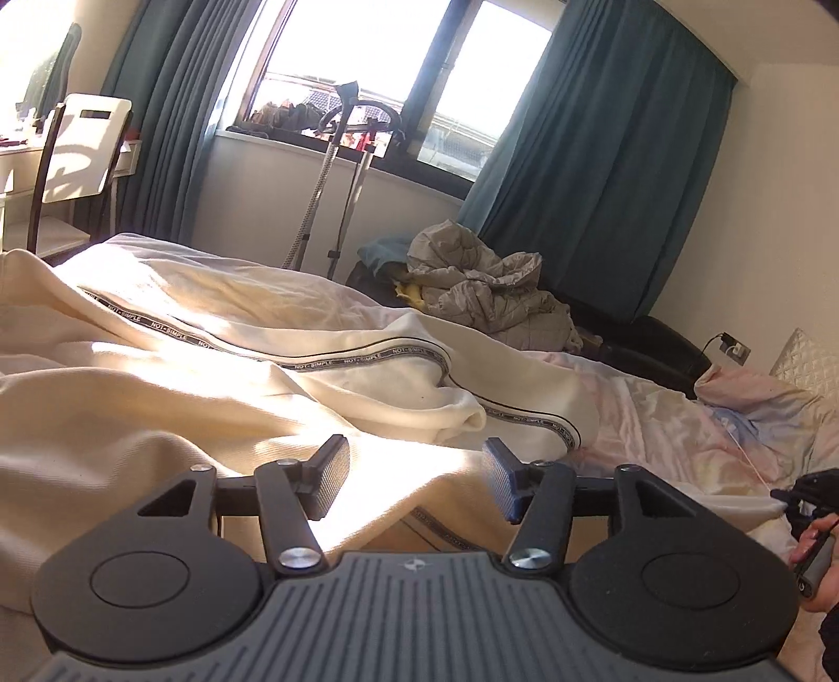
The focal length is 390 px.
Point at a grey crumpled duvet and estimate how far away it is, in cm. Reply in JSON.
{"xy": [488, 294], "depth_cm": 133.9}
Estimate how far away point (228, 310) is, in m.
0.476
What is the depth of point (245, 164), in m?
1.516
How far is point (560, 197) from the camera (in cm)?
165.1
